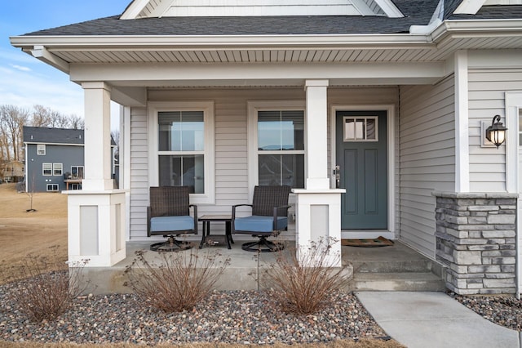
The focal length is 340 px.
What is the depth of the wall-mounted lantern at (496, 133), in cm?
346.9
